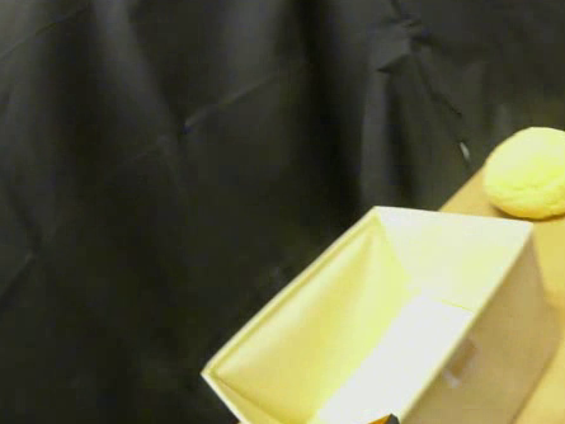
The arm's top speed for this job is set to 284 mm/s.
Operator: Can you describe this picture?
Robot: An open, empty box sits on a tan surface near a rounded pale yellow object, with a dark cloth-like backdrop behind them.
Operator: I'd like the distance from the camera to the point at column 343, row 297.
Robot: 43 cm
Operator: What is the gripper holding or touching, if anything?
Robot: Nothing that can be seen.
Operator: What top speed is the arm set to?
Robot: The arm's top speed is set to 284 mm/s.
